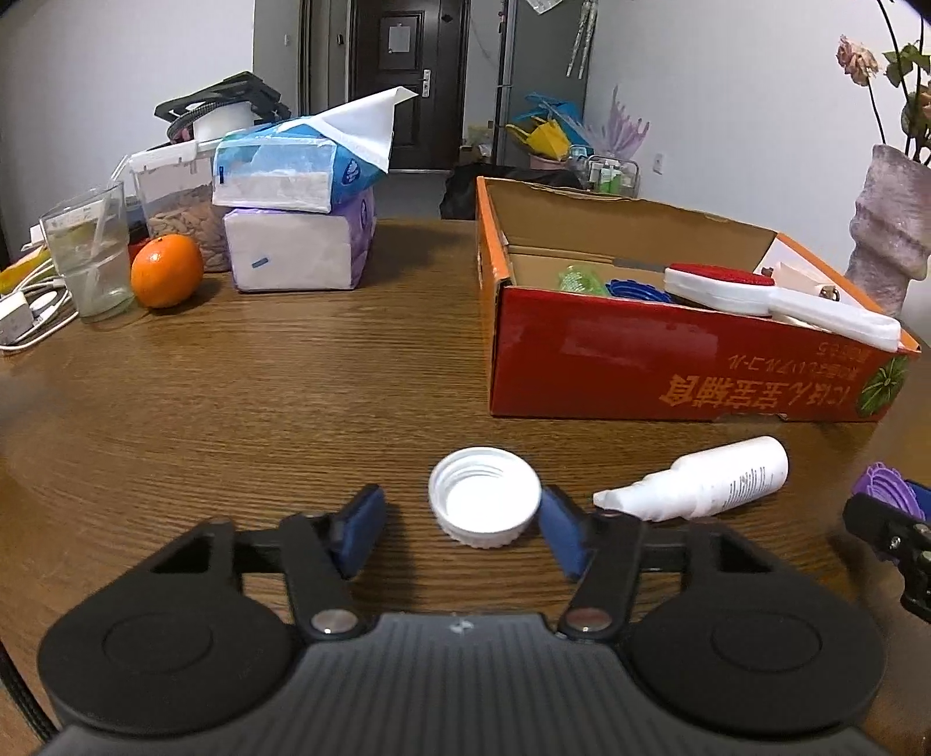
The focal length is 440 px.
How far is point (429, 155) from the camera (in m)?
4.011
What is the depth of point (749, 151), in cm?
91.5
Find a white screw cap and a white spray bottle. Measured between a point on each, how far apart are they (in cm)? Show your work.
White screw cap: at (484, 505), depth ≈ 15.6 cm
White spray bottle: at (707, 480), depth ≈ 15.1 cm
Gap in the image plane ≈ 9.0 cm
Depth gap = 15.6 - 15.1 = 0.5 cm
Total distance = √(gap in the image plane² + depth gap²) = √(9.0² + 0.5²) = 9.0 cm
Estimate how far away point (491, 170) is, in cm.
131.3
